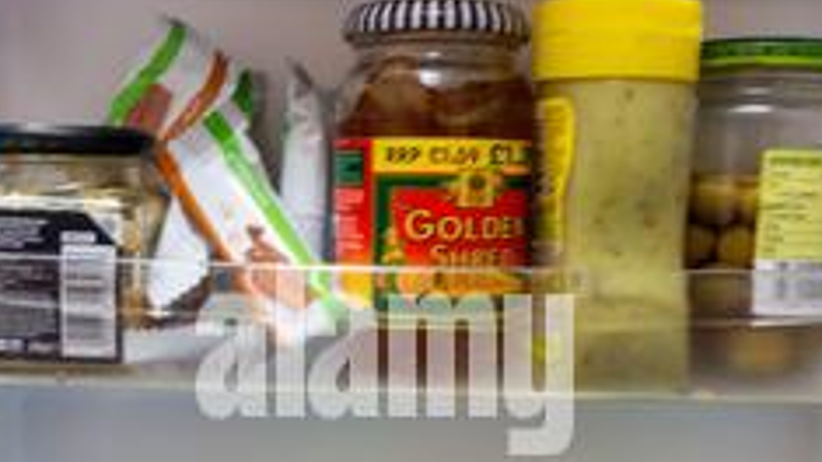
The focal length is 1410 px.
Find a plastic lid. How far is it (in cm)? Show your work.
Pixel: (438, 19)
Opposite edges: (348, 19), (526, 22)
Size in pixels = sqrt((526 - 348)^2 + (22 - 19)^2) = 178 px
True size ≈ 7.1 cm
Depth = focal length * true size / size in pixels = 1410 * 7.1 / 178 = 56.2 cm
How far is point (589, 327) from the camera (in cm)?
56.0
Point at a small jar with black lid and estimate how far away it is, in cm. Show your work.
Pixel: (61, 243)
Opposite edges: (33, 365), (89, 127)
Size in pixels = sqrt((89 - 33)^2 + (365 - 127)^2) = 244 px
True size ≈ 9.5 cm
Depth = focal length * true size / size in pixels = 1410 * 9.5 / 244 = 54.9 cm
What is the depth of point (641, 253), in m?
0.562
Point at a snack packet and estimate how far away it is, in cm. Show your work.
Pixel: (222, 187)
Opposite edges: (159, 43), (288, 337)
Size in pixels = sqrt((288 - 159)^2 + (337 - 43)^2) = 321 px
True size ≈ 13.6 cm
Depth = focal length * true size / size in pixels = 1410 * 13.6 / 321 = 59.7 cm
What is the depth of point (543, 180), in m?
0.578
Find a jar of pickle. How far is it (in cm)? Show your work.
Pixel: (774, 197)
Opposite edges: (760, 372), (785, 40)
Size in pixels = sqrt((785 - 760)^2 + (372 - 40)^2) = 333 px
True size ≈ 13.6 cm
Depth = focal length * true size / size in pixels = 1410 * 13.6 / 333 = 57.6 cm
